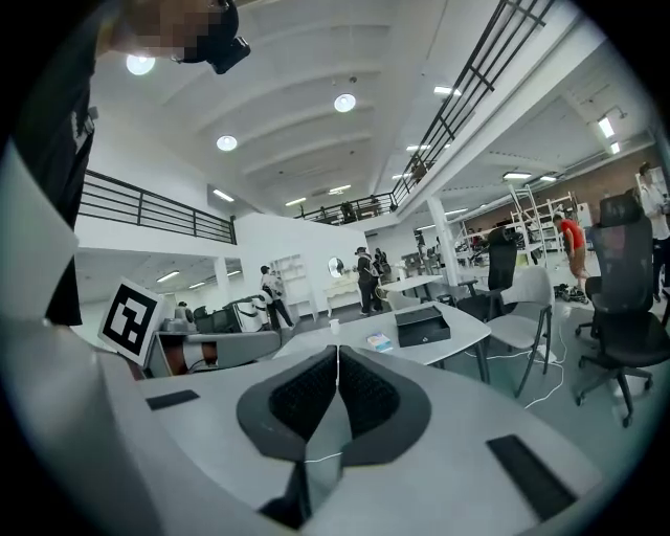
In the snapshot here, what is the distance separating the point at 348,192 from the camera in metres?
8.803

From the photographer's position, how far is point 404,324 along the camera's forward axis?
0.783 meters

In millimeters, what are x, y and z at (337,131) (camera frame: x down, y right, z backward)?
(-5471, -37, -5066)

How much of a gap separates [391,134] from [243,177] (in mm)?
6402

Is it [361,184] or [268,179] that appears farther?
[361,184]

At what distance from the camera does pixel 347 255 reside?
457.6 cm

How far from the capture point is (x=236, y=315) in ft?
11.006

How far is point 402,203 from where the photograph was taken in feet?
16.599

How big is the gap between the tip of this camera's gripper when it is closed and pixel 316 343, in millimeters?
986

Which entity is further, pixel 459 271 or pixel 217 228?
pixel 217 228

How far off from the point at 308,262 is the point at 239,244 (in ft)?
8.131

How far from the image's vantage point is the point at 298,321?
170.78 inches

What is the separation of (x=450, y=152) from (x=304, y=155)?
5.917m

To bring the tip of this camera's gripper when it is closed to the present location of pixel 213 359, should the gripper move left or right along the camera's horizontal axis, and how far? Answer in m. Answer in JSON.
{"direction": "left", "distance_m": 0.120}

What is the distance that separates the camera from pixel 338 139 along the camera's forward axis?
5499 millimetres

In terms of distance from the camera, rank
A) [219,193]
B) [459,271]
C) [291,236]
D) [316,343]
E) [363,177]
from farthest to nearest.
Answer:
[363,177] → [219,193] → [291,236] → [459,271] → [316,343]

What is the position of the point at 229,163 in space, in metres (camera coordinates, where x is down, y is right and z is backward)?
(-4.355, -4.461, -5.010)

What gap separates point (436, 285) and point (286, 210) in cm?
837.4

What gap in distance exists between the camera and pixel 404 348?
26.54 inches

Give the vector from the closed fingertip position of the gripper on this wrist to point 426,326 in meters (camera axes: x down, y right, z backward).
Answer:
(0.246, 0.473, -0.643)

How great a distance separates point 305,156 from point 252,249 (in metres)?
4.727

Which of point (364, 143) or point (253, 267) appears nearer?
point (253, 267)

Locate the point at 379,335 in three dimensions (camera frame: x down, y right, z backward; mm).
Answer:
(374, 233, -846)

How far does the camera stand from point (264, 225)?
4597 millimetres

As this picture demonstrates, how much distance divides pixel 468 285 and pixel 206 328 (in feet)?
11.663

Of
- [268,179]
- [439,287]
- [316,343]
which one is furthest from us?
[268,179]

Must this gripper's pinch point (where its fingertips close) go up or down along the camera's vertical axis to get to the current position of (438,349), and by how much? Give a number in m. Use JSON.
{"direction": "down", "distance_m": 0.287}
